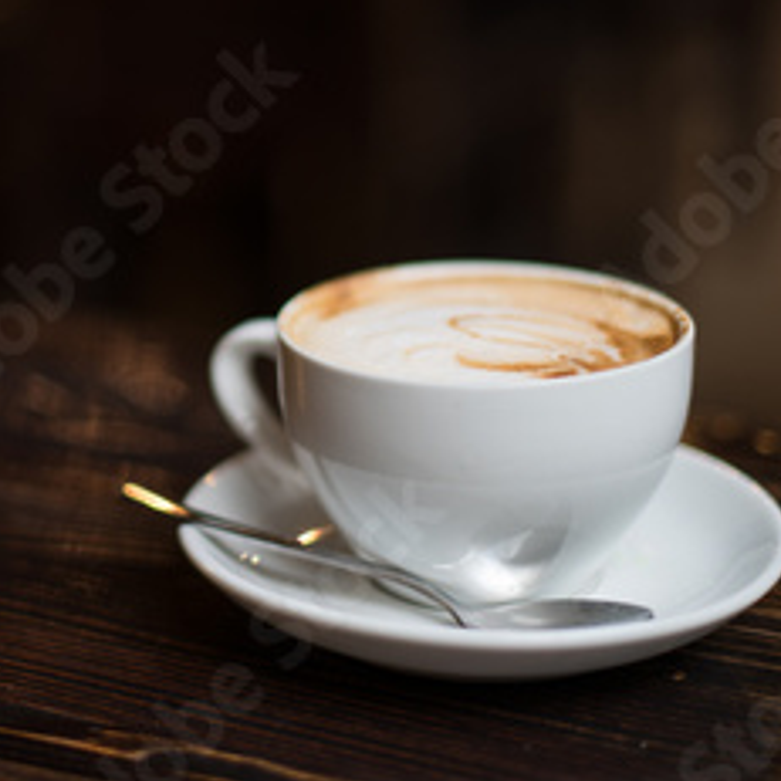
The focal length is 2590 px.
(1) Does the white saucer or the cup handle seen at (248, 390) sit farther from the camera?
Solution: cup handle
(2) distance from camera to the white coffee cup (cm)? Number only.
Solution: 59.6
(3) From end to end, how long is the white coffee cup (cm)? Number only.
Solution: 11.2
